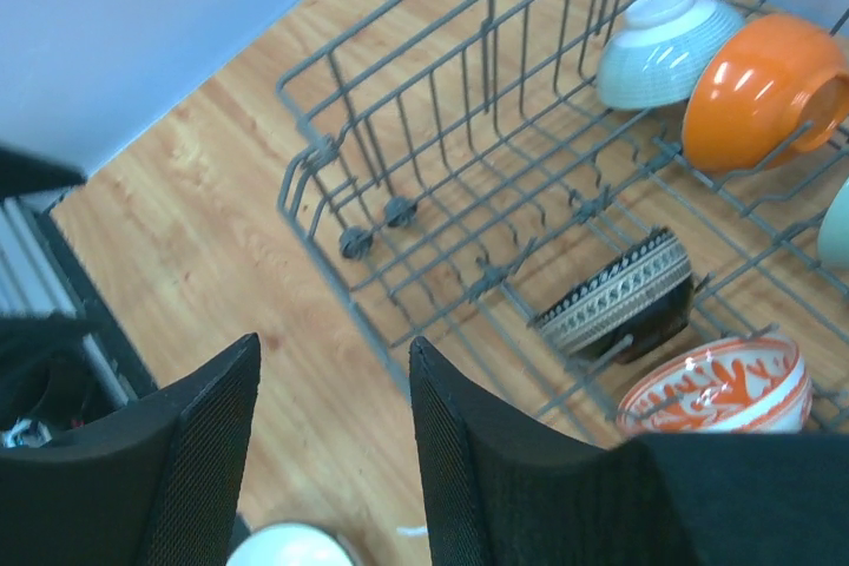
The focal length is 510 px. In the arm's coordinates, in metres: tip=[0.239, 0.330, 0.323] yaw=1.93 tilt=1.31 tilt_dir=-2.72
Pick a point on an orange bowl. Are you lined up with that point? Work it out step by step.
Orange bowl: pixel (776, 83)
Going straight down, the gripper lands at: (431, 456)
Offset right in the picture: about 0.257 m
Offset up in the picture: about 0.220 m
Picture right, in the arm's axes = (cos(yaw), sin(yaw)) = (cos(1.93), sin(1.93)) = (-0.352, 0.936)
Picture up, in the arm's axes = (-sin(yaw), cos(yaw)) = (-0.936, -0.352)
Move = offset right * picture right + offset up * picture up = 0.257 * (-0.352, 0.936) + 0.220 * (-0.936, -0.352) = (-0.296, 0.163) m
Goal = tip + move = (0.239, 0.330) + (-0.296, 0.163) = (-0.057, 0.493) m
Length of the move = sqrt((-0.296)^2 + 0.163^2) = 0.338 m
Lined up (within 0.02 m)? 0.338 >= 0.02, so no
